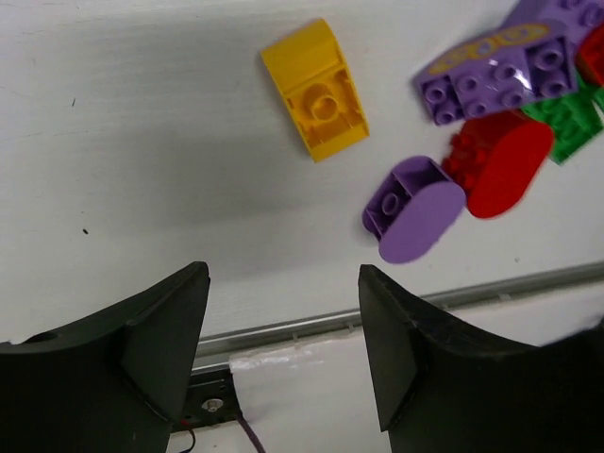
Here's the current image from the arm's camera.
measured fingertip distance to the green lego @ <573, 118> (centimeters)	20.6
